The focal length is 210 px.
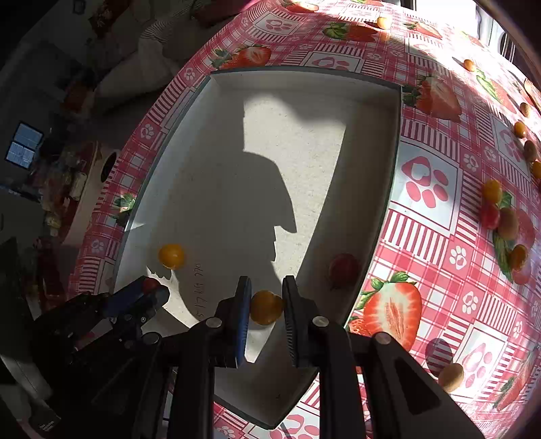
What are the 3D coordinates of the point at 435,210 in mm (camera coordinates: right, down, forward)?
(135, -16, 124)

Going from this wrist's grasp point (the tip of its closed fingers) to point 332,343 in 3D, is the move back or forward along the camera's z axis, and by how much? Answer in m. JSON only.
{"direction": "back", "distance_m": 0.065}

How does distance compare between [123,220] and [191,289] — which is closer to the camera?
[191,289]

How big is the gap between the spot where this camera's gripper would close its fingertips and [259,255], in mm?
37

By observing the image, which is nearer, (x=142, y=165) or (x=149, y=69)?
(x=142, y=165)

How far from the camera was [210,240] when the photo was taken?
0.179m

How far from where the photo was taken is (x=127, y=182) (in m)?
0.204

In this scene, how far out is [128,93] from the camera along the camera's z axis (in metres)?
1.161

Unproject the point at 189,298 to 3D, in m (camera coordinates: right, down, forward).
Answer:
(-0.070, 0.062, 0.175)

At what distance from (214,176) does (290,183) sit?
7.6 cm

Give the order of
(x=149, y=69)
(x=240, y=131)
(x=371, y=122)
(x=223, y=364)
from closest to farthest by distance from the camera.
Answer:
(x=223, y=364) → (x=371, y=122) → (x=240, y=131) → (x=149, y=69)

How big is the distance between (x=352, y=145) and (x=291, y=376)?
194 millimetres

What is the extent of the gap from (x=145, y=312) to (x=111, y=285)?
0.302 ft

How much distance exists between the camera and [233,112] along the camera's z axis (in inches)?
8.03

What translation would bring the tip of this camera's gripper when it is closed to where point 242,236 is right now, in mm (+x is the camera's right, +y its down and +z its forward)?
(-20, -32, 40)

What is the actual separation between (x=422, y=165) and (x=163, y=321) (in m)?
0.284

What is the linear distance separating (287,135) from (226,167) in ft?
0.211

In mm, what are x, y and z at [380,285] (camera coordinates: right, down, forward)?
(84, 40, 131)

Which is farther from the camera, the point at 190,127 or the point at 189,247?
the point at 190,127

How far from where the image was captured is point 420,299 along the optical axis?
116mm

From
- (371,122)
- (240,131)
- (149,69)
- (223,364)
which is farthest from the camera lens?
(149,69)

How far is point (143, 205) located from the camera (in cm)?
19.1

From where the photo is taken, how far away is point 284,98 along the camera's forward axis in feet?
0.610

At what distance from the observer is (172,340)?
0.070 meters

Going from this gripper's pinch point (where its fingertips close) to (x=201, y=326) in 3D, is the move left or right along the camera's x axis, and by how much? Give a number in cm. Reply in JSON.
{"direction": "left", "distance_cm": 2.7}

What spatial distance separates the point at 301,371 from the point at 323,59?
1.102 feet

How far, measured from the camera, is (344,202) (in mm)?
148
